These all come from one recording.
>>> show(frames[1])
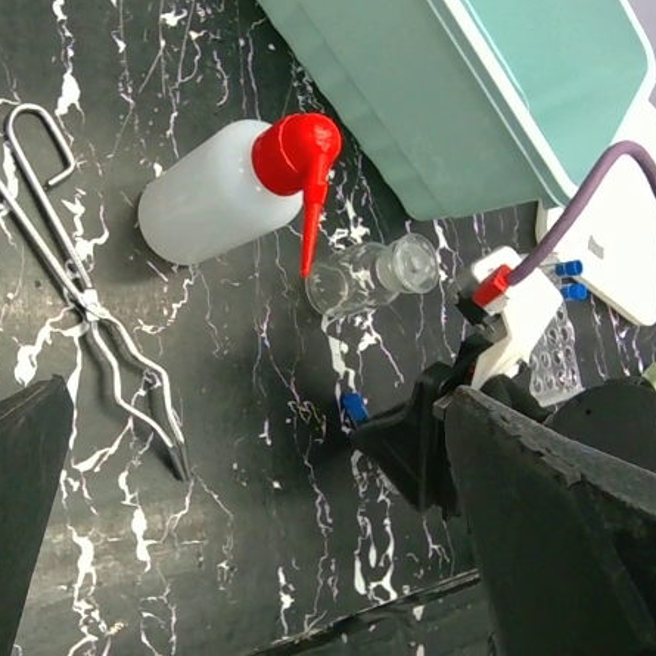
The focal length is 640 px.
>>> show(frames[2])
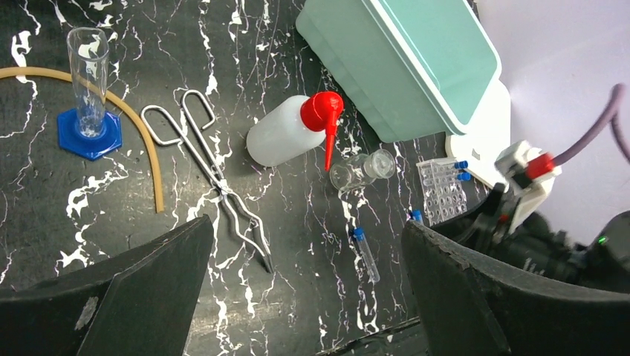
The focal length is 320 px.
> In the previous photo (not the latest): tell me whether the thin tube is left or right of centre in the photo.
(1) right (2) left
(1)
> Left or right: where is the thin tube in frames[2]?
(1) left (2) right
(1)
